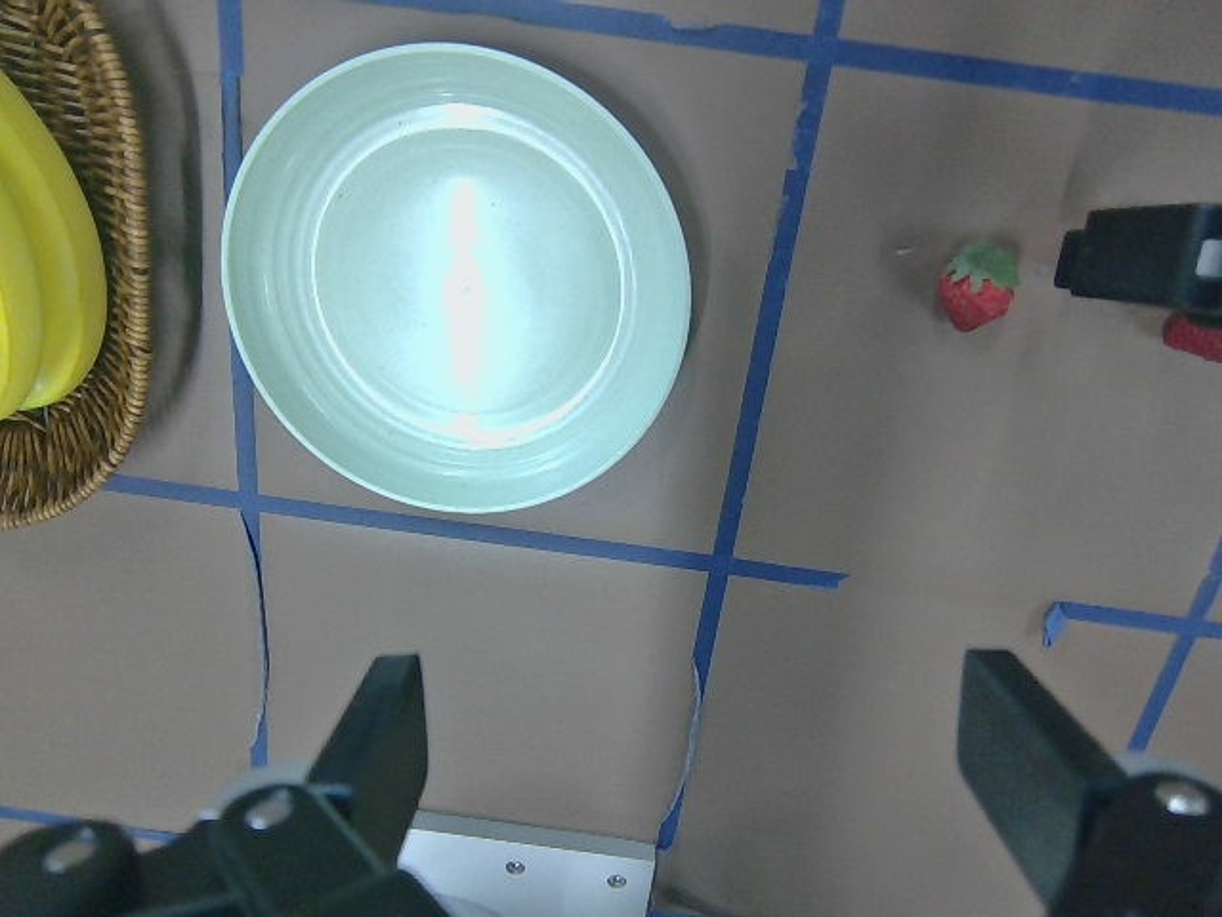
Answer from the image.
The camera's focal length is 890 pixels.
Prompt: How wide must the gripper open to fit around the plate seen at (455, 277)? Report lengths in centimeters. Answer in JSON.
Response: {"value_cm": 19.4}

